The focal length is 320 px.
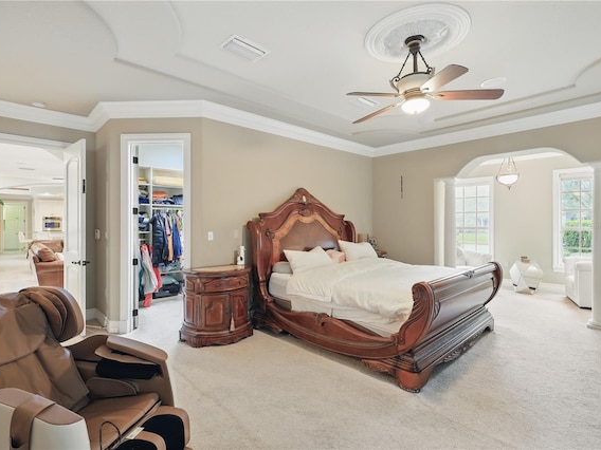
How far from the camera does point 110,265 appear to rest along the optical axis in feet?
12.5

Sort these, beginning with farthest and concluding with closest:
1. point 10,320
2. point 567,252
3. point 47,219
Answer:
point 47,219 > point 567,252 > point 10,320

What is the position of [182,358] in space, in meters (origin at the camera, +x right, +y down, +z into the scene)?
(-1.17, 1.32, 3.09)

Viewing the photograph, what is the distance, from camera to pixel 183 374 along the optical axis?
278cm

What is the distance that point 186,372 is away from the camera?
2815 mm

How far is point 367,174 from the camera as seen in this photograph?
20.3 ft

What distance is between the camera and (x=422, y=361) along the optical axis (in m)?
2.61

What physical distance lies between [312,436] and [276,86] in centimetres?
315

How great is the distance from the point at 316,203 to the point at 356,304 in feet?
7.67

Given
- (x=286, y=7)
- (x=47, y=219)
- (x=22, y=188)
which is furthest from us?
(x=47, y=219)

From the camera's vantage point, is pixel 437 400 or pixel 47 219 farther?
pixel 47 219

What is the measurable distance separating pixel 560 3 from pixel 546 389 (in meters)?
2.86

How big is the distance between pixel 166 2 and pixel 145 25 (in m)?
0.34

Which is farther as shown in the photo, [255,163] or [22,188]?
[22,188]

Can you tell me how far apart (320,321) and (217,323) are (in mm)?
1129

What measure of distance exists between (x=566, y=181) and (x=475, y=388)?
5.53m

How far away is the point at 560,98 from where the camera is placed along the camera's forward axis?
3.82 meters

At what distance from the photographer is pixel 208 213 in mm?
3822

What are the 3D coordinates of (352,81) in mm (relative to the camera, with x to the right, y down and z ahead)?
(542, -1495, 3326)

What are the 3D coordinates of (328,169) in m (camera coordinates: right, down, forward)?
(0.47, -0.94, 5.40)

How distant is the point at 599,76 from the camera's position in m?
3.28

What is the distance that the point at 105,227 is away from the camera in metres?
3.93
